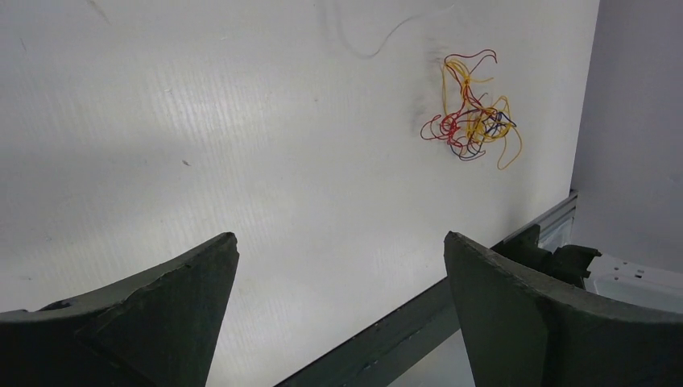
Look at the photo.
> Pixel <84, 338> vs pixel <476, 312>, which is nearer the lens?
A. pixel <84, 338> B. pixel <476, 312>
A.
